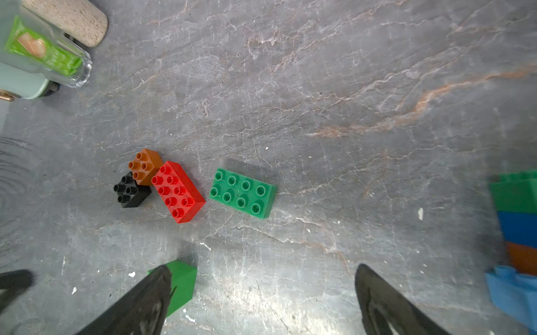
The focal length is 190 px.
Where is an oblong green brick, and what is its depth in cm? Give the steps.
Location: (242, 193)
Edges: (237, 209), (248, 177)
Apparent span = sqrt((248 - 237)^2 + (209 - 177)^2) = 34 px
Real span: about 3.1 cm
Distance from the camera = focal length * real span / apparent span = 190 * 3.1 / 34 = 17.3 cm
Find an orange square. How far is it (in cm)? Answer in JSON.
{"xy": [144, 165], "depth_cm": 23.3}
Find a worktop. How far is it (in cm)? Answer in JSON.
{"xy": [320, 86], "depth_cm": 19.4}
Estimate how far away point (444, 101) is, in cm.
15.7
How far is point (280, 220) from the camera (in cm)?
18.9
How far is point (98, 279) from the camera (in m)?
0.26
